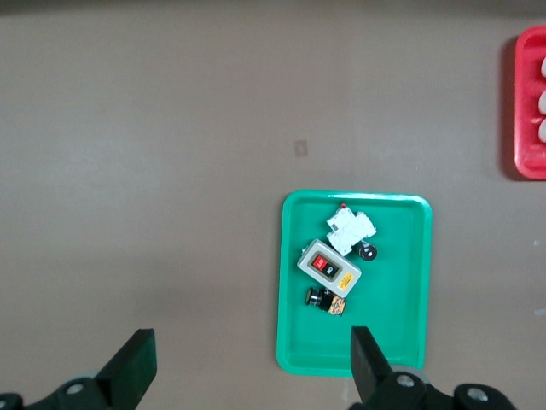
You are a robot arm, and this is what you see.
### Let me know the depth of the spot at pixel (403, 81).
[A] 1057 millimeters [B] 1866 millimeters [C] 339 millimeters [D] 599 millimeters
[D]

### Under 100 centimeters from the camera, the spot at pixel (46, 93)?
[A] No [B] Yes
[B]

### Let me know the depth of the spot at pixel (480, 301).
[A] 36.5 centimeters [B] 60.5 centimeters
[B]

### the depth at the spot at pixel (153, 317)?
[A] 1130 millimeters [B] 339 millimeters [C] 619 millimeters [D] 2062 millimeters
[C]

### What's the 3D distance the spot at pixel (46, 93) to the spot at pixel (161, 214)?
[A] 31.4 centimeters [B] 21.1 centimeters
[A]

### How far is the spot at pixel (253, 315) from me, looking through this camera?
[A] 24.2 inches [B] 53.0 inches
[A]

